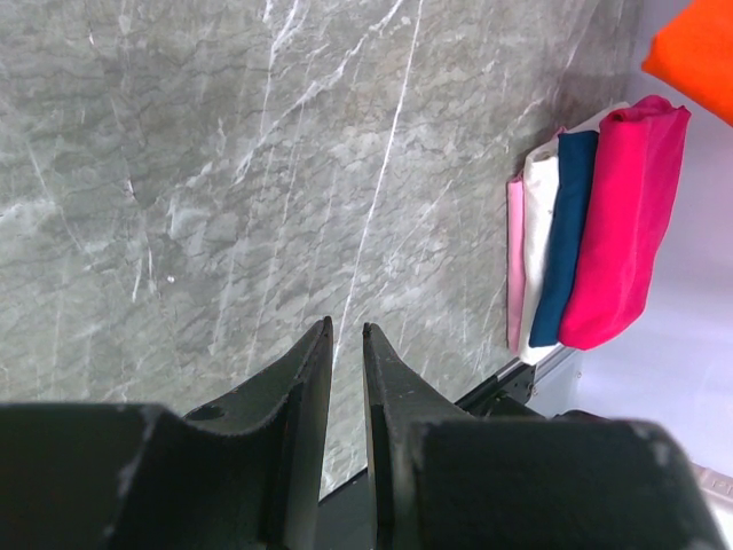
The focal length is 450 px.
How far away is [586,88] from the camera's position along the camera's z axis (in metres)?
0.498

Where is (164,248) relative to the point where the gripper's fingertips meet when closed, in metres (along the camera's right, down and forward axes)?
(-0.105, -0.034, 0.098)

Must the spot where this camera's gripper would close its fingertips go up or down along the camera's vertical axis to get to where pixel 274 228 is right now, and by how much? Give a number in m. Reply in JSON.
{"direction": "up", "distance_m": 0.049}

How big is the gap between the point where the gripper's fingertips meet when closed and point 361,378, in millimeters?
256

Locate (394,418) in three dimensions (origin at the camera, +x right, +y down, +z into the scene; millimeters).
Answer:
(5, 23, 72)

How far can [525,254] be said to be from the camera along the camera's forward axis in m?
0.474

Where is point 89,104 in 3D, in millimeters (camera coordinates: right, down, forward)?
(-127, -80, 204)

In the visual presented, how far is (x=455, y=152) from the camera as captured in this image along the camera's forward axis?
384 mm

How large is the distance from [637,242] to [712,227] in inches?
9.59

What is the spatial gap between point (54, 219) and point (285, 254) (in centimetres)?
13.2

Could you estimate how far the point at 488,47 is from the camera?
1.212 ft

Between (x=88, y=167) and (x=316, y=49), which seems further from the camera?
(x=316, y=49)

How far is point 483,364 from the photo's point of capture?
1.770 feet

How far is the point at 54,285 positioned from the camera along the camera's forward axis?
218 mm

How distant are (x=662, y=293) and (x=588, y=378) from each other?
0.699ft

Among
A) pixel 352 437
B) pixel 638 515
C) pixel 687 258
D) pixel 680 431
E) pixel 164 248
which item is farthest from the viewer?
pixel 680 431

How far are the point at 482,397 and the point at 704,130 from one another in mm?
423

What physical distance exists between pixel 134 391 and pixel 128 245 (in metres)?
0.088

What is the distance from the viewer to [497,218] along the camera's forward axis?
46.0cm

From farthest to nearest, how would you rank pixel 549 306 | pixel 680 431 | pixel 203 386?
pixel 680 431 → pixel 549 306 → pixel 203 386

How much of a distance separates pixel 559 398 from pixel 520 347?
0.300 meters

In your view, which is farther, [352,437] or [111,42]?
[352,437]

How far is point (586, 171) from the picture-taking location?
1.318ft

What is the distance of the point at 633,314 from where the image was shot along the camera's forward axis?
48.5 centimetres

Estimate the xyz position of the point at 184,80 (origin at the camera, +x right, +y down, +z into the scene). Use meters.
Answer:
(-0.092, -0.101, 0.227)

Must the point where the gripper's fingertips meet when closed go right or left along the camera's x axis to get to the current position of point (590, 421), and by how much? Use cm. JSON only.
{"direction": "right", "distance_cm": 2.3}

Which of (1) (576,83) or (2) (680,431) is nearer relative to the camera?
(1) (576,83)
